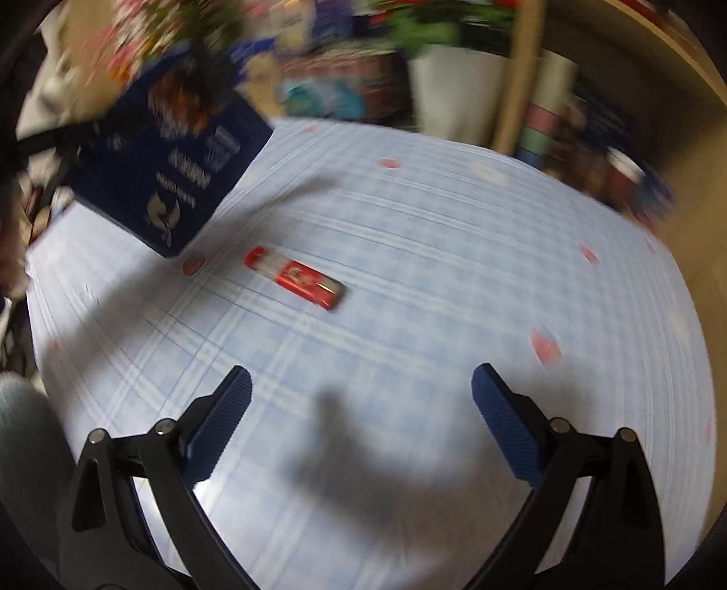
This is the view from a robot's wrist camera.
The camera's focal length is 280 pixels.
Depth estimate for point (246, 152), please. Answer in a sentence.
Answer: Along the camera's viewing axis, point (246, 152) is 21.3 cm out.
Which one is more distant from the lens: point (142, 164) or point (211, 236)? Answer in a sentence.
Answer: Checking point (142, 164) against point (211, 236), the farther from the camera turns out to be point (211, 236).
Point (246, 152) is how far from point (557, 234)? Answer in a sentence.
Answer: The distance separating point (557, 234) and point (246, 152) is roughly 33.0 cm.
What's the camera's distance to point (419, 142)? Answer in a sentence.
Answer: The estimated depth of point (419, 142) from the camera is 37.7 cm.
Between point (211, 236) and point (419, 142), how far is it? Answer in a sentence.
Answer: Measured in 3D, the distance from point (419, 142) to point (211, 236) is 32.1 cm.
